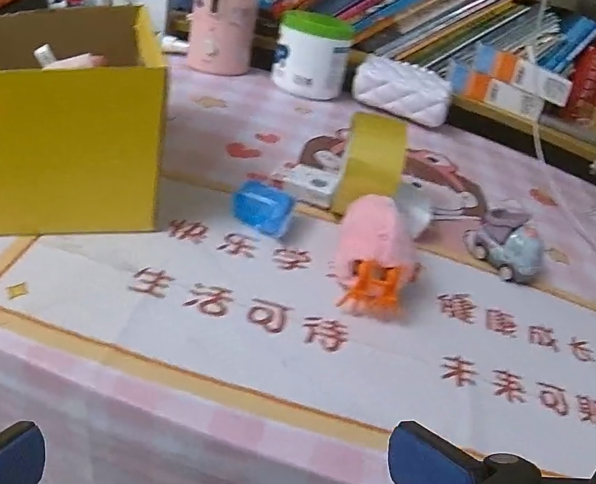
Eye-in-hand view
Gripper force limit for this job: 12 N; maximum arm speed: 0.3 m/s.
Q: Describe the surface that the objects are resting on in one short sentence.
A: The objects are on a table covered with a pink and white cloth printed with Chinese characters and cartoon designs.
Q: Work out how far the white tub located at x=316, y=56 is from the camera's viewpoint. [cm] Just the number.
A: 63.5
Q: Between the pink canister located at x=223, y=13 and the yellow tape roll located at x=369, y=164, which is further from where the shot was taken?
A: pink canister
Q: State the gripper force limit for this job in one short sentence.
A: The gripper force limit for this job is 12 N.
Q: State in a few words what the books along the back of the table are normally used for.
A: Reading and learning
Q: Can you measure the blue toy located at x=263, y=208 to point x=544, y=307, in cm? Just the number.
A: 23.9
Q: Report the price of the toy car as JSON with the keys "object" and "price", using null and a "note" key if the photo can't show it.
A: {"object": "toy car", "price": null, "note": "The price can't be told from the photo."}
